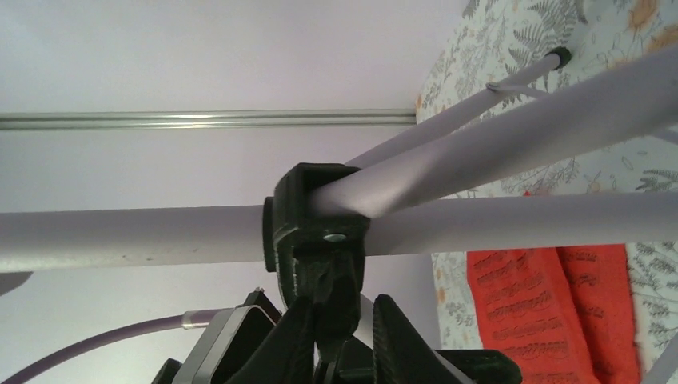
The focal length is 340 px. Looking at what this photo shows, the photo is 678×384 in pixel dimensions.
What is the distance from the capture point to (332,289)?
0.308 ft

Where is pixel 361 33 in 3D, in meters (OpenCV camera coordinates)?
(0.035, -0.268, 0.566)

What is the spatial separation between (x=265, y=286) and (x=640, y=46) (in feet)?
2.178

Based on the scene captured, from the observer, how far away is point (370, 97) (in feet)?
2.488

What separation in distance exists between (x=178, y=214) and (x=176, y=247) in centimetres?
1.1

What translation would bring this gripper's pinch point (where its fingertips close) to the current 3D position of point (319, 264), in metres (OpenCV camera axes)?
(-0.008, -0.014, 0.003)

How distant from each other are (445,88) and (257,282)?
0.525 meters

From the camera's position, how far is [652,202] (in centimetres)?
12.5

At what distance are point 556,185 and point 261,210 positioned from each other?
331 mm

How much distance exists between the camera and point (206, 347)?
0.143 metres

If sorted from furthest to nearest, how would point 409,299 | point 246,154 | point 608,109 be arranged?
point 246,154
point 409,299
point 608,109

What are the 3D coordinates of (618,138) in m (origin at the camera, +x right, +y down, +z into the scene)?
(0.054, -0.011, 0.066)

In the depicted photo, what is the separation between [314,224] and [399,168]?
26 mm

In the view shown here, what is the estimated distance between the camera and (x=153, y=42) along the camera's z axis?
562 mm

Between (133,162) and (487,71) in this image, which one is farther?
(133,162)

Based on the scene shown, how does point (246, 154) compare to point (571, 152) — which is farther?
point (246, 154)

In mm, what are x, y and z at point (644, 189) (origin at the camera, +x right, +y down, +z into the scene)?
(223, -4, 249)

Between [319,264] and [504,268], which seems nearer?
[319,264]

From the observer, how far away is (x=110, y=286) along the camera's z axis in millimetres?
689

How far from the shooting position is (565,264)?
0.324m

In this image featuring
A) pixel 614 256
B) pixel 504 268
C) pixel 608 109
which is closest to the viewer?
pixel 608 109

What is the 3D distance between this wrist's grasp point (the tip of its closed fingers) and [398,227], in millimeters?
33

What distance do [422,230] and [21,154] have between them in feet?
3.199

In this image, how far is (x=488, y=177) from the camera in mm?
75

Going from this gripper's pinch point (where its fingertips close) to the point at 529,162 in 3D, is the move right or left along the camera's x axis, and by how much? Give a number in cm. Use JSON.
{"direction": "right", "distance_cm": 3.7}

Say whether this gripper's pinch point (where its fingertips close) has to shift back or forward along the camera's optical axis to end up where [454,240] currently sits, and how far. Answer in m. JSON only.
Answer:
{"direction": "forward", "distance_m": 0.020}

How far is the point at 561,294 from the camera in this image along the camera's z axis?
0.318 m
